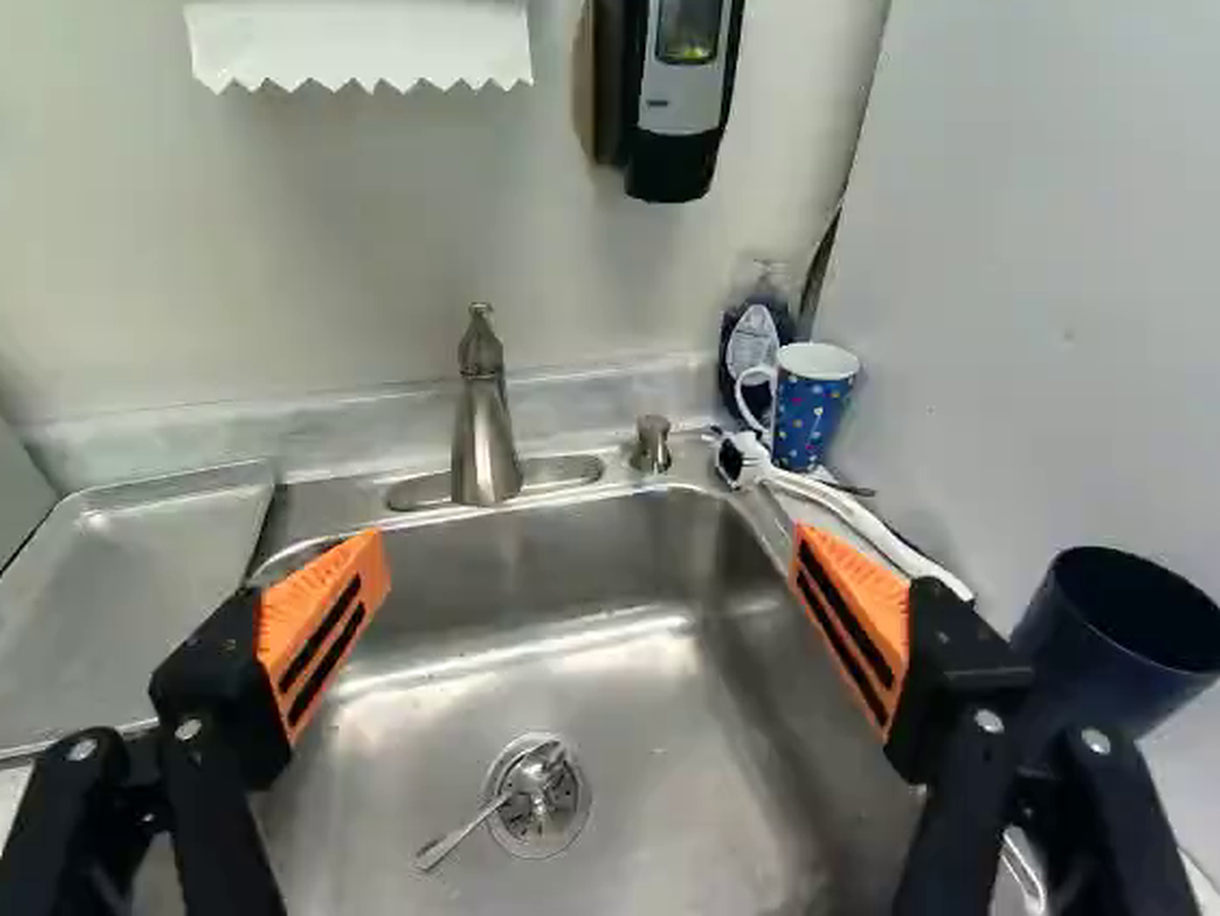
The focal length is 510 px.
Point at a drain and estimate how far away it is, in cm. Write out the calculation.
Location: (536, 824)
Edge pixels: (500, 808), (584, 780)
Apparent span = √((584 − 500)² + (808 − 780)²) = 89 px
Physical span ≈ 9.0 cm
Distance from the camera = focal length × physical span / apparent span = 510 × 9.0 / 89 = 51.6 cm
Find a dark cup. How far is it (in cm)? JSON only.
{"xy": [1128, 672], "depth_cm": 25.7}
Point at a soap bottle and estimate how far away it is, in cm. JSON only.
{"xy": [758, 320], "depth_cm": 60.8}
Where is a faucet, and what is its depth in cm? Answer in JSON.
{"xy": [484, 478], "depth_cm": 59.1}
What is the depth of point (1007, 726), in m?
0.103
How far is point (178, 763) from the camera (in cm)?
9.6
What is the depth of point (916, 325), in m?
0.491
